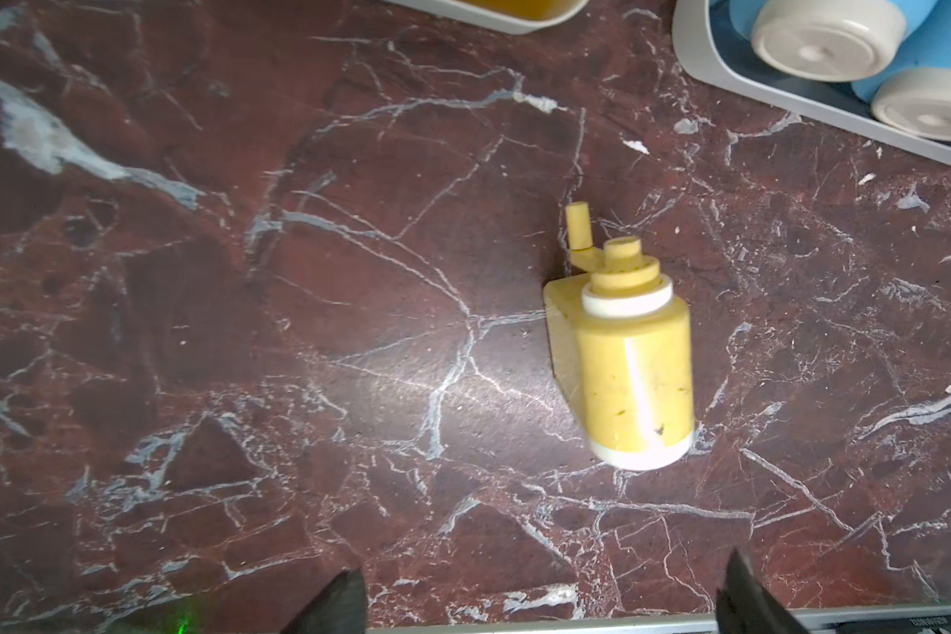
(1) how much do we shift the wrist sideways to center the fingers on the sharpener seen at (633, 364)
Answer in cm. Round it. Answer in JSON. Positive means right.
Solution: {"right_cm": 3}
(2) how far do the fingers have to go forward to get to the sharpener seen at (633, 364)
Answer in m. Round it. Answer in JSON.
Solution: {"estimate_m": 0.08}
